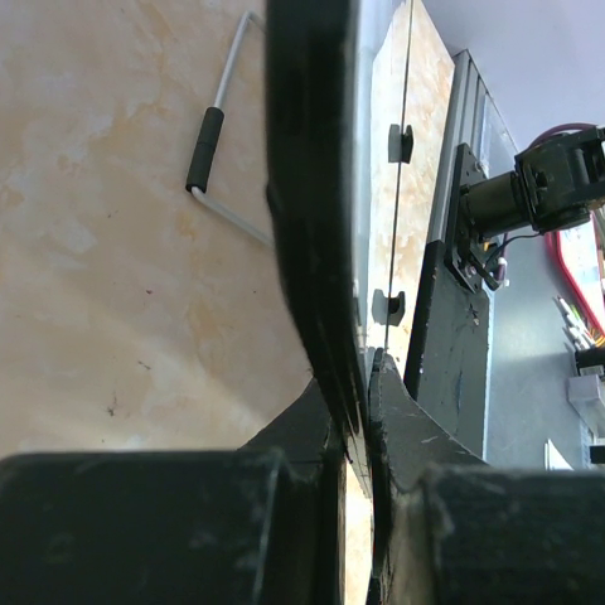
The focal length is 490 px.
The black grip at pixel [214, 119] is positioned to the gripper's left.
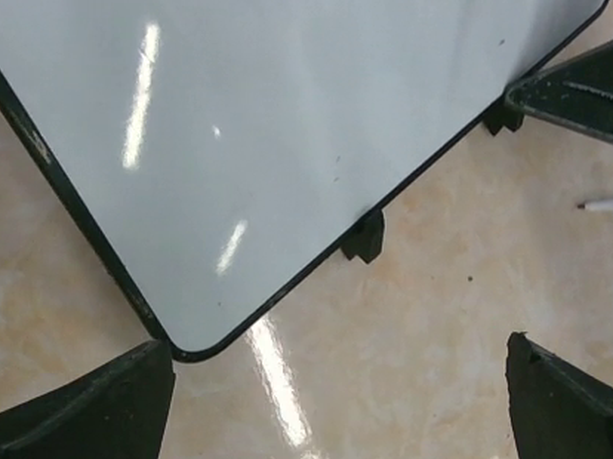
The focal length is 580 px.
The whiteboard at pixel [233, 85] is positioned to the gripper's left.
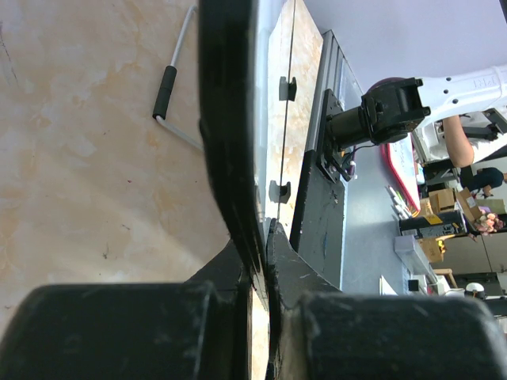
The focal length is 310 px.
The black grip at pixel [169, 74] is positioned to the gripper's left.
